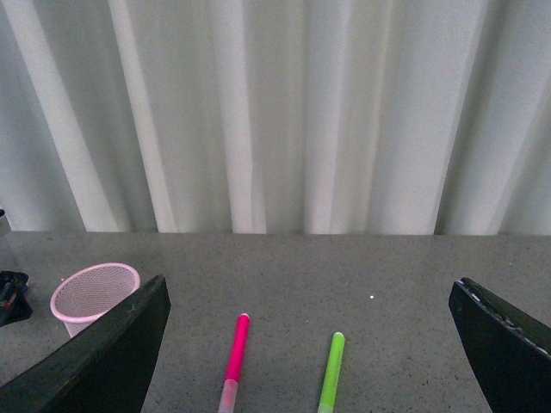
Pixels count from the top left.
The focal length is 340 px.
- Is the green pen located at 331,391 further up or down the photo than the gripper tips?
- down
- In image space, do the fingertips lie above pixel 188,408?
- yes
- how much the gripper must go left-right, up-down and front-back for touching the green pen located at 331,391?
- 5.2 cm right, 27.8 cm down and 14.1 cm forward
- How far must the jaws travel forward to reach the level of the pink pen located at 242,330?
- 22.3 cm
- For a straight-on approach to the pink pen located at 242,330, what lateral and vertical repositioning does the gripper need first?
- 5.1 cm left and 27.9 cm down
